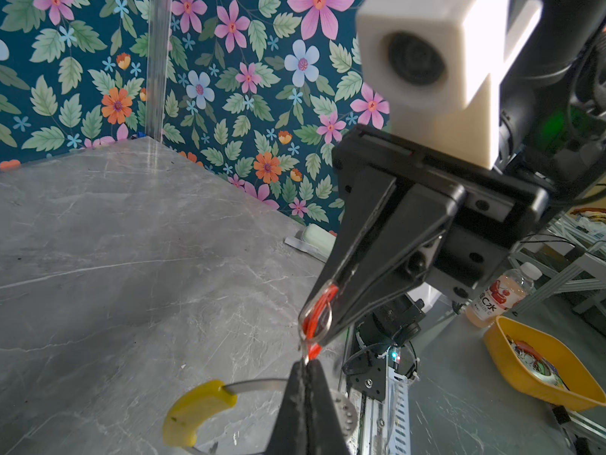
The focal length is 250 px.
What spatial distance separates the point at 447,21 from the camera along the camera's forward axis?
6.0 centimetres

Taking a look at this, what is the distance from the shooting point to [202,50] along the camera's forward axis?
2.172 ft

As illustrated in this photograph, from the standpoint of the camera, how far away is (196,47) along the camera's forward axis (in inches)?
26.12

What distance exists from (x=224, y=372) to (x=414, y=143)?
38.0 centimetres

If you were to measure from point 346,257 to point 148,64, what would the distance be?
2.721 ft

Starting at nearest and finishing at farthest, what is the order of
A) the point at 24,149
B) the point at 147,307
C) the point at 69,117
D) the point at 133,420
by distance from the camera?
the point at 133,420
the point at 147,307
the point at 24,149
the point at 69,117

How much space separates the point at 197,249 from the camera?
519 mm

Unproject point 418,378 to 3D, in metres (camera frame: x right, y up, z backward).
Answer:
(0.224, -0.272, -0.481)

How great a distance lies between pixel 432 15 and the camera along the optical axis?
6.2 centimetres

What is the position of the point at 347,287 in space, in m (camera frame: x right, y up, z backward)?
(0.020, -0.025, -0.113)

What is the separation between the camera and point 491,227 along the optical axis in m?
0.122

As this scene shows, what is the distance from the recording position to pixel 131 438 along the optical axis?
0.287 meters

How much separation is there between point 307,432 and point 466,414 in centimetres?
57.9

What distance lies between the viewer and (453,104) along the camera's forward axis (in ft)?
0.254

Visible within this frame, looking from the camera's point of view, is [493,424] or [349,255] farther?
[493,424]

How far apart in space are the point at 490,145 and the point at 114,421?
422 millimetres

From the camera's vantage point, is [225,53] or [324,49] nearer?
[324,49]
